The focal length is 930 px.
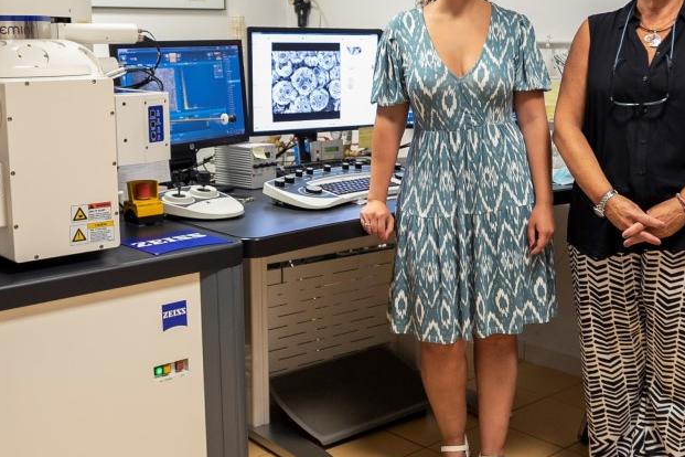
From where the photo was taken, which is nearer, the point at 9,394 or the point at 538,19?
the point at 9,394

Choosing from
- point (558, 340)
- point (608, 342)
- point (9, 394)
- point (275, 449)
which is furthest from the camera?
point (558, 340)

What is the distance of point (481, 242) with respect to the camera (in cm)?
225

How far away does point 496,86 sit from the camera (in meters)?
2.18

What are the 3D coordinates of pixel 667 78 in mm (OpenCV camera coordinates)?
(735, -338, 2033)

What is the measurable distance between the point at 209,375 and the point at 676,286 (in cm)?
106

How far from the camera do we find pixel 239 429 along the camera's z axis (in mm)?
2085

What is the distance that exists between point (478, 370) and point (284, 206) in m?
0.67

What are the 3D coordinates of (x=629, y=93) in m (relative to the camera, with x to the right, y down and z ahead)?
(0.66, -0.31, 2.08)

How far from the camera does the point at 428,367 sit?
2426 millimetres

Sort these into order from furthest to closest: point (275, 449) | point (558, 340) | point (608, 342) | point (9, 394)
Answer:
1. point (558, 340)
2. point (275, 449)
3. point (608, 342)
4. point (9, 394)

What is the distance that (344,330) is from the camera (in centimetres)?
318

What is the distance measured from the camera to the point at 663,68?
6.70ft

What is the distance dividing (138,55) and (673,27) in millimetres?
1388

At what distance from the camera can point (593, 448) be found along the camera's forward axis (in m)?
2.35

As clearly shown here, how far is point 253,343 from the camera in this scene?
277cm

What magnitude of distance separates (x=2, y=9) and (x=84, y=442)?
83cm

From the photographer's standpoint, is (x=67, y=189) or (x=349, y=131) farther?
(x=349, y=131)

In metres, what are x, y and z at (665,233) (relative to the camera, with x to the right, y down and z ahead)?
(0.72, 0.01, 2.03)

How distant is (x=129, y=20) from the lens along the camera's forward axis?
3.63 meters

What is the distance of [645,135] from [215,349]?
3.51ft

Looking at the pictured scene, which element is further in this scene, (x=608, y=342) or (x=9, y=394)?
(x=608, y=342)

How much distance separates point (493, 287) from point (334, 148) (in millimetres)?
935
